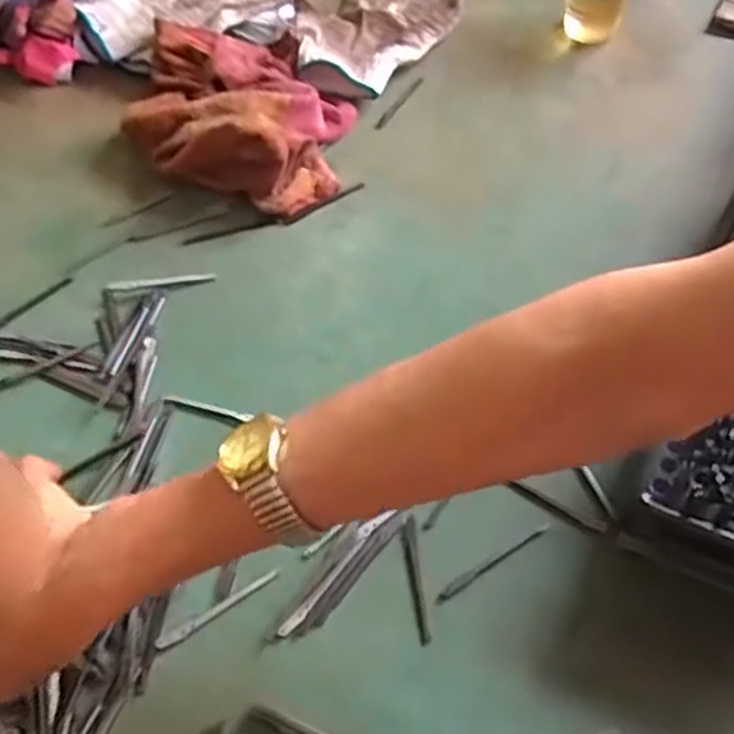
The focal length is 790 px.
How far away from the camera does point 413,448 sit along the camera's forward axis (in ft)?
1.03

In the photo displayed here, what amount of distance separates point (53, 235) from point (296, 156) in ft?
0.60

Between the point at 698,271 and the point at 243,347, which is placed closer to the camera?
the point at 698,271

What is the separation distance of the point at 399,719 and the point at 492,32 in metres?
0.56

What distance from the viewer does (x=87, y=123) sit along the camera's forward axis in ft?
2.16

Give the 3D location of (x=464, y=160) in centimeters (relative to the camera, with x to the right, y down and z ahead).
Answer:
(8.0, -16.4, 61.0)

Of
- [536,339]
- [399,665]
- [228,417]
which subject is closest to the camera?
[536,339]

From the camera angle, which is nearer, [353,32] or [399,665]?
[399,665]

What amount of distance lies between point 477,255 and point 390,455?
0.27 metres

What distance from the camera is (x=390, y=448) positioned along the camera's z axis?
1.036 feet

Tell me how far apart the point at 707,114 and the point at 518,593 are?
420mm

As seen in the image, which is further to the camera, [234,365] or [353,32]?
[353,32]

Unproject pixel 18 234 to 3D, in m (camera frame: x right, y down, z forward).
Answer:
(-0.242, -0.097, 0.608)

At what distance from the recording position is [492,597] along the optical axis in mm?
421

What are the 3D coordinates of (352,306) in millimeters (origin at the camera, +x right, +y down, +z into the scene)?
(-6, -42, 534)

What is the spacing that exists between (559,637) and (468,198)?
32.3cm

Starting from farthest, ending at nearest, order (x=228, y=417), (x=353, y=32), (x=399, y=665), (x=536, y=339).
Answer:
(x=353, y=32), (x=228, y=417), (x=399, y=665), (x=536, y=339)

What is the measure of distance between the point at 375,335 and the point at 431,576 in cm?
16.5

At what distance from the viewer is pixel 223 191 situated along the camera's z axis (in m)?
0.59

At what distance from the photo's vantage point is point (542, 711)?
0.40 metres

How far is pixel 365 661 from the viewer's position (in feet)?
1.35

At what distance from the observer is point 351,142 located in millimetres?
622

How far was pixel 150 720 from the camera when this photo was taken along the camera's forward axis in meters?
0.41
